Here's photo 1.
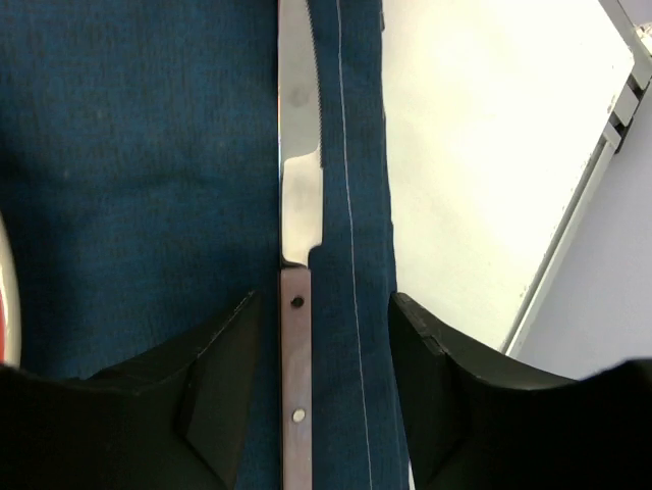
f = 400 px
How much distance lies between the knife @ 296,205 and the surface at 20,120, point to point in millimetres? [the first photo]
87 millimeters
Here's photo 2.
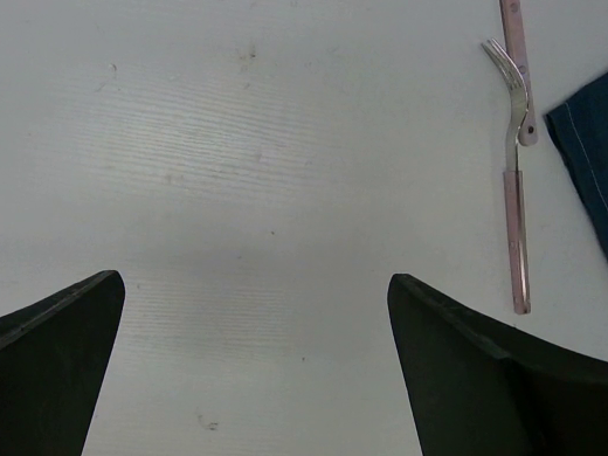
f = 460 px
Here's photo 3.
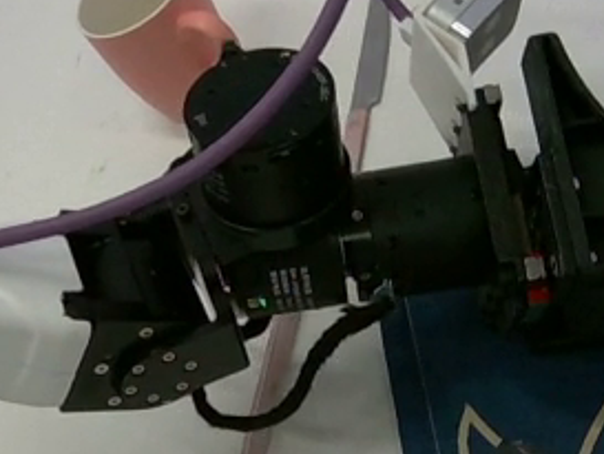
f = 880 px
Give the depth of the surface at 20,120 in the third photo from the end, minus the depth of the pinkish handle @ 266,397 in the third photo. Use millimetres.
-365 millimeters
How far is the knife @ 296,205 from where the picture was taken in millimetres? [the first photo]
151 millimeters
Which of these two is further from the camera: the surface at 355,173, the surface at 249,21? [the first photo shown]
The surface at 355,173
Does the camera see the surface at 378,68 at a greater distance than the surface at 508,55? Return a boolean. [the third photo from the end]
False
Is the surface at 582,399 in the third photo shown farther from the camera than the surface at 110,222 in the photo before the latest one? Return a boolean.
True
